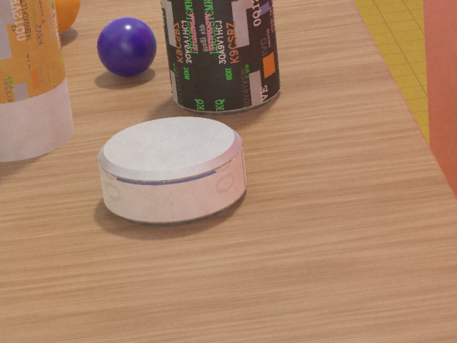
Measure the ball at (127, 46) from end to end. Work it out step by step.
Physical size ≈ 4.2 cm
Edges: (127, 17), (127, 76)
Apparent size = 76 - 17 = 59 px
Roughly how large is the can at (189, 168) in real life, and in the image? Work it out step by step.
Physical size ≈ 8.3 cm
Edges: (101, 181), (243, 161)
Apparent size = √((243 - 101)² + (181 - 161)²) = 143 px
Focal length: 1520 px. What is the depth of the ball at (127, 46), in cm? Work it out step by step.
Distance from the camera = focal length × physical size / apparent size = 1520 × 4.2 / 59 = 108.2 cm
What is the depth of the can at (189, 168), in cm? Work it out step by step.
Distance from the camera = focal length × physical size / apparent size = 1520 × 8.3 / 143 = 88.2 cm
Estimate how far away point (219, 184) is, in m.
0.86
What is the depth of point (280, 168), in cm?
92.1
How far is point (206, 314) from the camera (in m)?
0.77
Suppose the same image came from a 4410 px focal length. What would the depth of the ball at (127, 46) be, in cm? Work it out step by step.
Distance from the camera = focal length × physical size / apparent size = 4410 × 4.2 / 59 = 313.9 cm
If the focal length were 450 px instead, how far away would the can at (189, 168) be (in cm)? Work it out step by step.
Distance from the camera = focal length × physical size / apparent size = 450 × 8.3 / 143 = 26.1 cm
